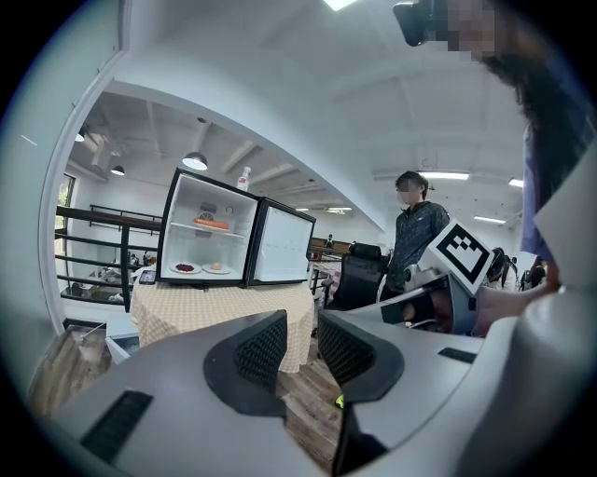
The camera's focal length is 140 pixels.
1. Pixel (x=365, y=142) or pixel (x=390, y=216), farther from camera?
pixel (x=390, y=216)
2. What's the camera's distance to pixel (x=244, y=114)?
1.21 m
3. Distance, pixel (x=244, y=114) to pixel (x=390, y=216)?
6.36 m
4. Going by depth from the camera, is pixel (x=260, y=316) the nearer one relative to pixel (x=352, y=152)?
yes
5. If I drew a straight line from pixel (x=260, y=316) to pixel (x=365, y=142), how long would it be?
3.88 m
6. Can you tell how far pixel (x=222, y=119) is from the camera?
1.11 m
